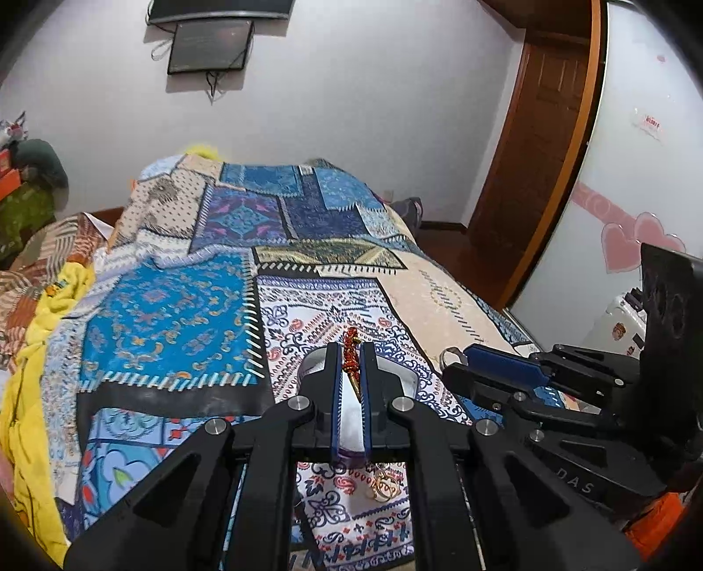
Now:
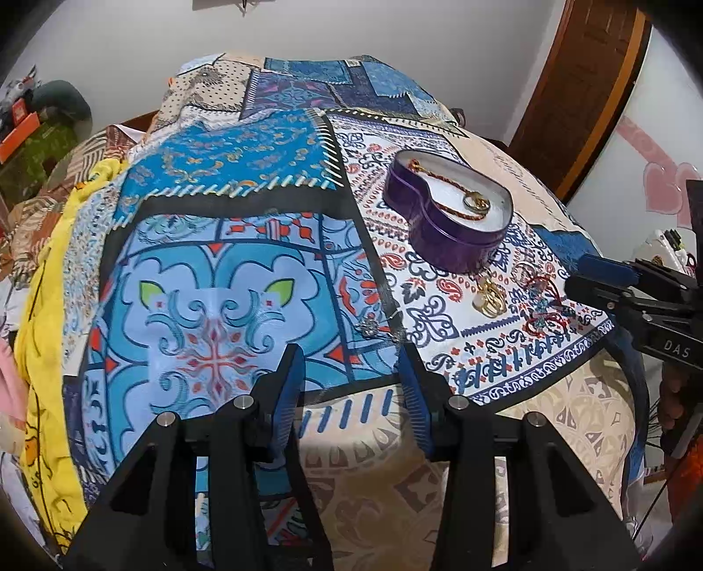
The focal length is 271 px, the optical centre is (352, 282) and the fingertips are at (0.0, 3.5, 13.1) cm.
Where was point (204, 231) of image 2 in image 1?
[152, 433]
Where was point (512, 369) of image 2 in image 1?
[397, 540]
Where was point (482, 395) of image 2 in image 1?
[364, 562]
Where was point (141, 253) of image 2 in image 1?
[109, 443]
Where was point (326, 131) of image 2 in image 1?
[252, 307]
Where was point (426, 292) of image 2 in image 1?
[324, 488]
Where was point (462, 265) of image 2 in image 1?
[356, 466]
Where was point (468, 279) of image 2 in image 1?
[364, 471]
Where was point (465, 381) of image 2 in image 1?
[352, 551]
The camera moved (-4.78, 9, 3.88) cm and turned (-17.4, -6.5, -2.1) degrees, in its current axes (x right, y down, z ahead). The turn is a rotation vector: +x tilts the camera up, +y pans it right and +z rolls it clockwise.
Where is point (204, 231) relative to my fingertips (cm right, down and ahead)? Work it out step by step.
Same point in image 1: (152, 433)
Lens distortion: too large to triangulate
Estimated depth ≈ 14.1 cm
Right of the camera ≈ -8.7 cm
Down from the camera ≈ -3.1 cm
Offset = (right, down, depth) - fingertips = (-8.7, -3.1, 14.1) - (0.0, 3.5, 13.1) = (-8.7, -6.6, 1.0) cm
Between the fingers? no
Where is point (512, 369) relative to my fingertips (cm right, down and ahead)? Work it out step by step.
Same point in image 1: (397, 540)
Lens distortion: too large to triangulate
Estimated depth ≈ 12.7 cm
Right of the camera ≈ 9.0 cm
Down from the camera ≈ 4.8 cm
Offset = (right, down, depth) - fingertips = (9.0, 4.8, 12.7) - (0.0, 3.5, 13.1) = (9.0, 1.3, -0.4) cm
Between the fingers? no
